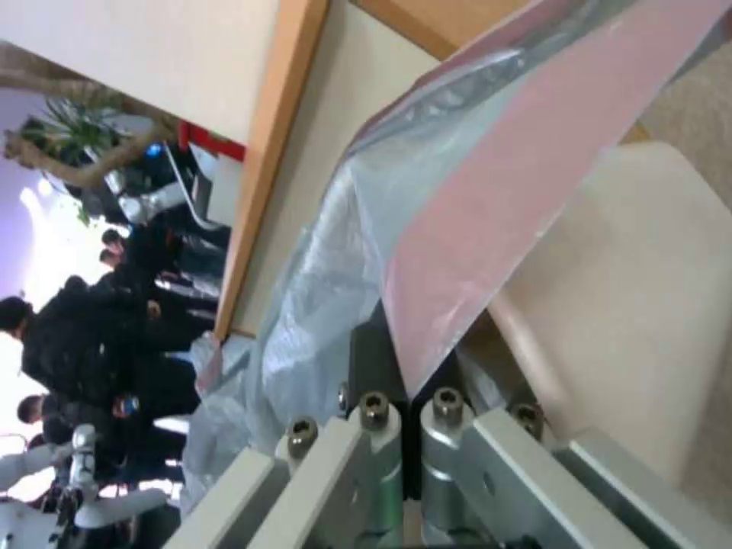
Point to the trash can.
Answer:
(649,304)

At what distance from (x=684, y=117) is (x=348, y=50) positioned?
429 mm

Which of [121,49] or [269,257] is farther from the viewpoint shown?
[121,49]

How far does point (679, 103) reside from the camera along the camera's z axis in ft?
1.500

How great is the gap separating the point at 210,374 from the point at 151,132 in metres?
0.648

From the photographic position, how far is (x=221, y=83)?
672mm

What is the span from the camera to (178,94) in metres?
0.680

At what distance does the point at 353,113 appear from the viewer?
33.2 cm

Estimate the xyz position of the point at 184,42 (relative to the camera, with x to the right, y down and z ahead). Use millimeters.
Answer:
(-307, -295, 621)

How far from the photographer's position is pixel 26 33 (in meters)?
0.594

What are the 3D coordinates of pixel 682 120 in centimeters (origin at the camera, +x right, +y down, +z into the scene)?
(38.5, -14.2, 44.9)

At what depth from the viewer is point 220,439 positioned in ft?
2.744

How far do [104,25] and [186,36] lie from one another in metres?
0.124

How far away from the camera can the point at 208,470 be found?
2.498ft

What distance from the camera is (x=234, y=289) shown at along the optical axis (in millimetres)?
449

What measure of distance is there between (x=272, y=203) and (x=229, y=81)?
39.0 centimetres

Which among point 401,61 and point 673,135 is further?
point 673,135

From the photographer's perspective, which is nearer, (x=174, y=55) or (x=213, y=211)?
(x=174, y=55)
